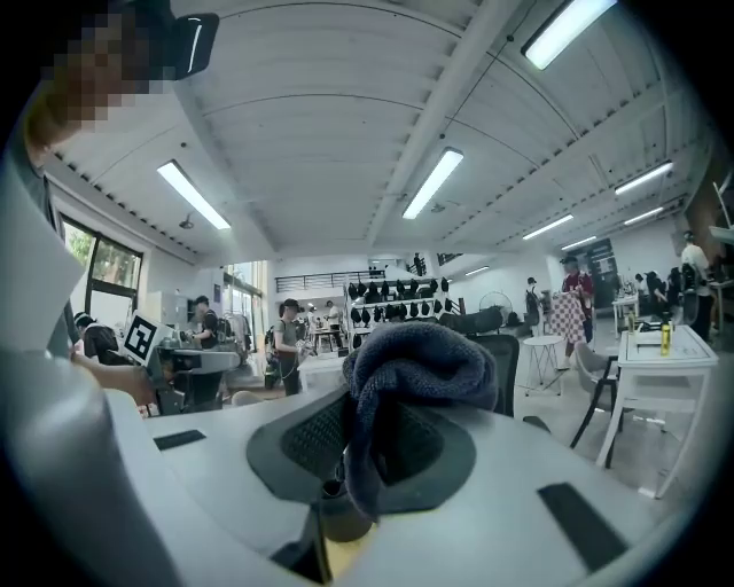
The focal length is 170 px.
The camera is separated from pixel (392, 184) by 1.99 m.
The camera is separated from pixel (373, 311) by 2.92 m.
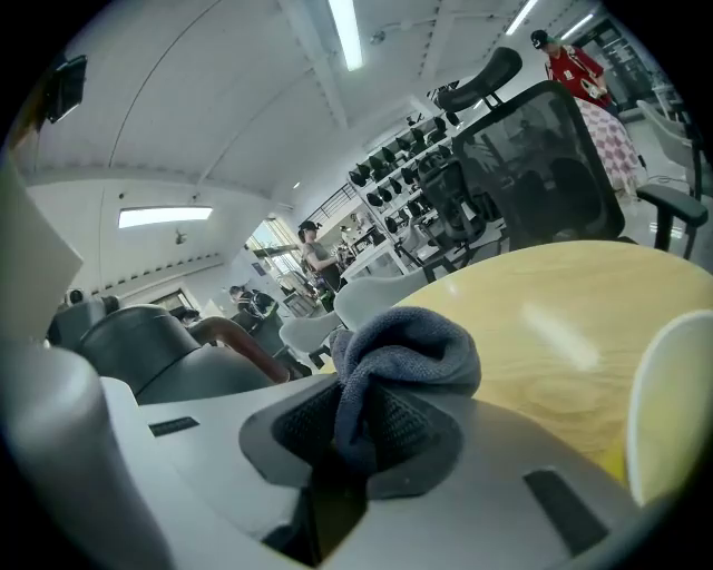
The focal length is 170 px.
The camera is separated from pixel (337, 287) by 1.96 m.
The camera is separated from pixel (393, 159) by 2.07 m.
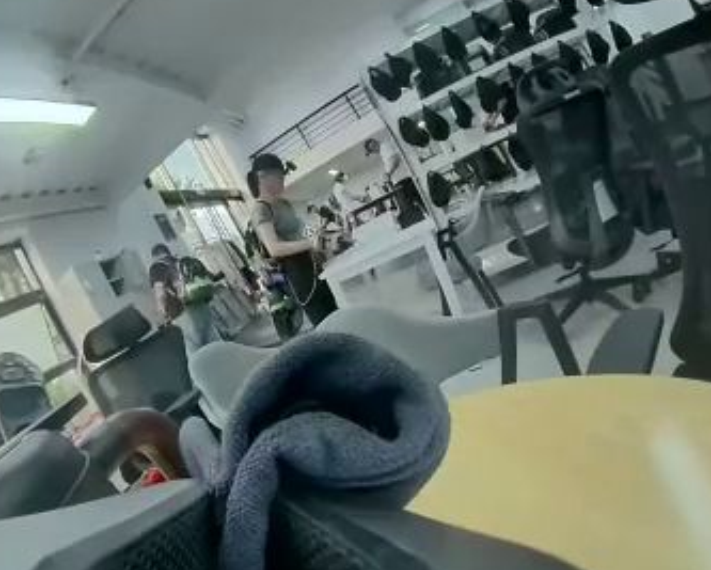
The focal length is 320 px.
The camera is separated from pixel (77, 304) by 2.26 m.
The camera is separated from pixel (218, 24) by 2.16 m.
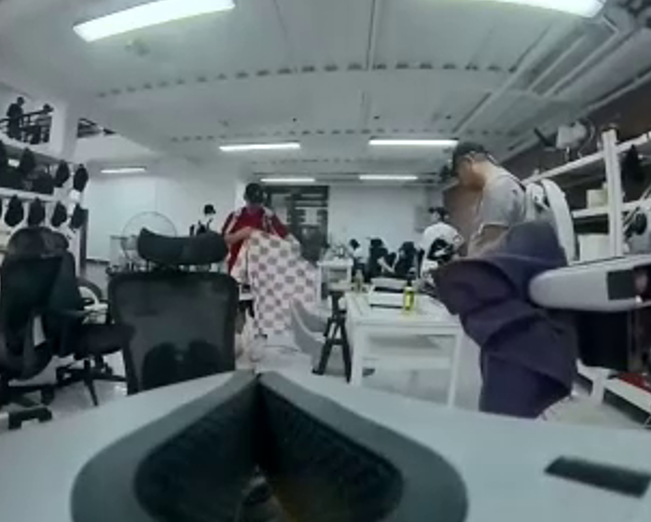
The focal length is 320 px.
The camera is separated from pixel (65, 307) by 1.76 m.
The camera is separated from pixel (531, 300) by 0.23 m.
